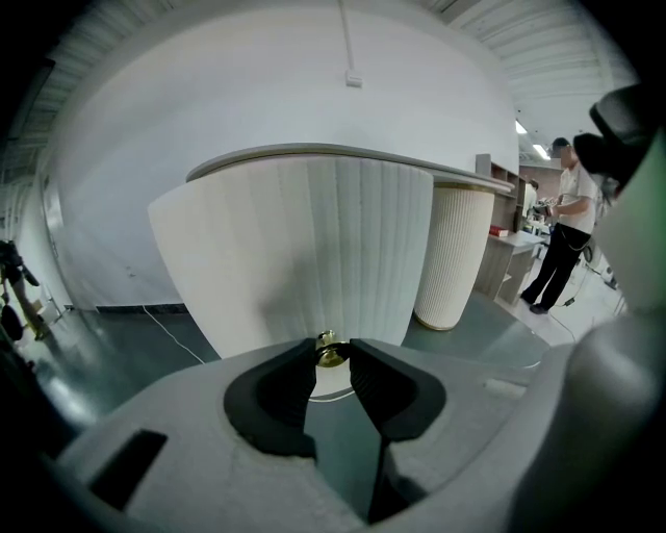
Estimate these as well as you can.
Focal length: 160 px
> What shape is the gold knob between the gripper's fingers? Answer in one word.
Round
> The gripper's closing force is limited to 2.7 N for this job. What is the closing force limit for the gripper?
The gripper's closing force is limited to 2.7 N.
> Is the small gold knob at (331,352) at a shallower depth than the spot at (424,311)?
yes
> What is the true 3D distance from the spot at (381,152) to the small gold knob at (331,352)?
~323mm
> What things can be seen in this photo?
There is a white ribbed piece of furniture with a gold knob, black gripper fingers, a white wall, a cable on the floor, shelves, a desk and people in the background.
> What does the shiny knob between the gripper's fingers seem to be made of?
It seems to be made of polished gold-coloured metal.
